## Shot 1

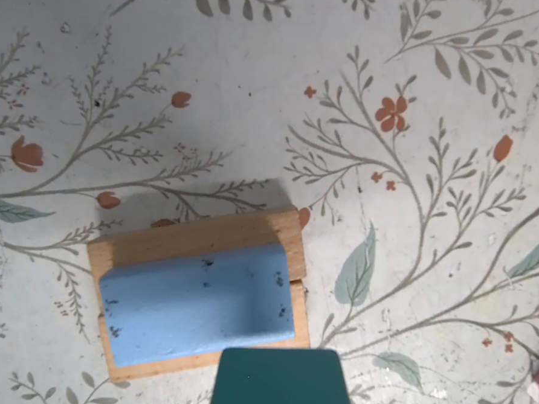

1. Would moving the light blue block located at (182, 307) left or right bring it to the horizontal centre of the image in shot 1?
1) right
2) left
1
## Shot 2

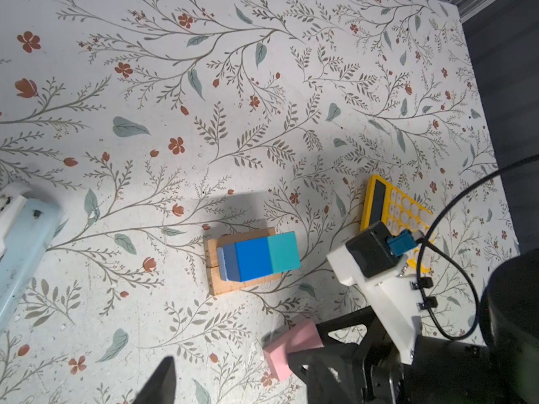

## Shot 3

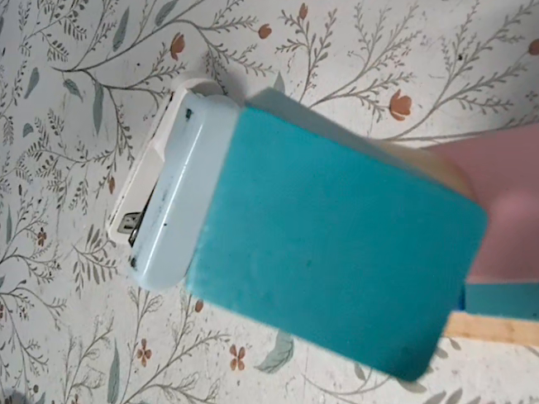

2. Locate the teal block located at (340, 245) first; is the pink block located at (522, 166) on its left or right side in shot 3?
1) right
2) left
1
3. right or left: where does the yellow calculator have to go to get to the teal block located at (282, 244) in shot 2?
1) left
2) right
1
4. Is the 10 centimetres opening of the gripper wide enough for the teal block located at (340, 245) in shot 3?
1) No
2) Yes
2
